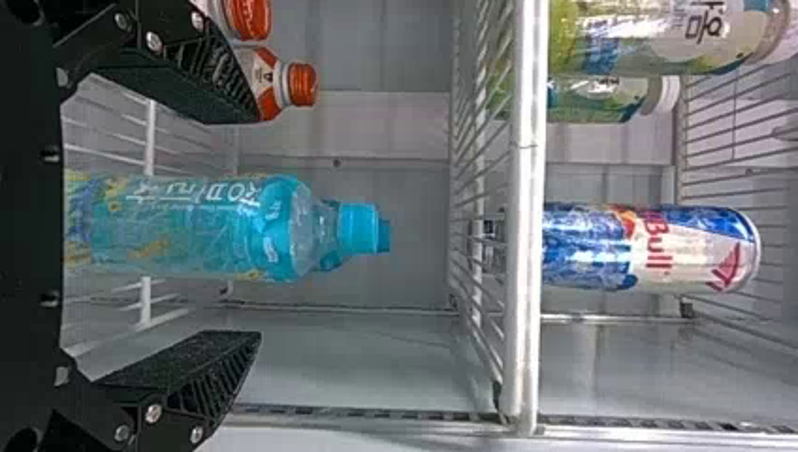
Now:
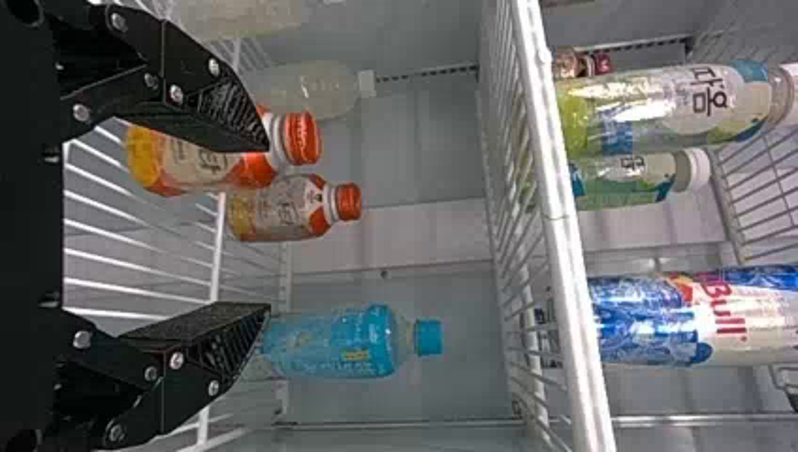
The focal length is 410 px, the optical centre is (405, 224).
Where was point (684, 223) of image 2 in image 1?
[637, 144]
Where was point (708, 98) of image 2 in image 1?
[703, 24]
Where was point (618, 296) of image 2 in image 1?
[567, 225]
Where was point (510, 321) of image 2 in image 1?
[459, 223]
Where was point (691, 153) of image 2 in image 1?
[666, 78]
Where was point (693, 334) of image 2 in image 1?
[625, 266]
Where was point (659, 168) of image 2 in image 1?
[632, 88]
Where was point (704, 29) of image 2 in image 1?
out of view
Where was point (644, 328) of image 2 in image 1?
[584, 257]
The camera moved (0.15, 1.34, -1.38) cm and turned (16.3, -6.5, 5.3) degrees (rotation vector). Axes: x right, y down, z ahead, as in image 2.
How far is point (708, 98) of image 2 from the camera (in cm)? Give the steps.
In image 1: (703, 24)
Lens distortion: small
Corrected for the turn = (703, 24) rotated by (-16.3, 6.5, -5.3) degrees = (729, 116)
Parallax in x = 729 - 708 = 21 px
Pixels from centre = 729 - 405 = 324 px
Depth = (focal length * move right - pixels from centre * move ahead) / parallax = (410 * 0.15 - 324 * (-1.38)) / 21 = (61.5 - (-447.12)) / 21 = 508.62 / 21 = 24.2 cm
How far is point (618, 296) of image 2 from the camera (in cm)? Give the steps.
In image 1: (567, 225)
Lens distortion: small
Corrected for the turn = (567, 225) rotated by (-16.3, 6.5, -5.3) degrees = (636, 329)
Parallax in y = 329 - 296 = 33 px
Pixels from centre = 329 - 224 = 105 px
Depth = (focal length * move down - pixels from centre * move ahead) / parallax = (410 * 1.34 - 105 * (-1.38)) / 33 = (549.4 - (-144.9)) / 33 = 694.3 / 33 = 21.0 cm
